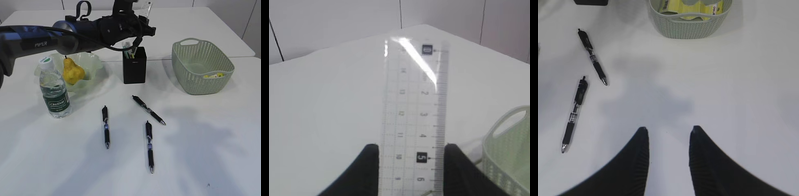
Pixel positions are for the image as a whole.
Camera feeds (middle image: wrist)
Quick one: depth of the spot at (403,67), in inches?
4.6
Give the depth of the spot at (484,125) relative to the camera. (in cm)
43.8
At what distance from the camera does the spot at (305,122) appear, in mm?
482
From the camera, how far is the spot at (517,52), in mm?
1323
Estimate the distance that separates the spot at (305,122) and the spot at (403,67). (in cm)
41.1
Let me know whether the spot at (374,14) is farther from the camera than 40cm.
Yes
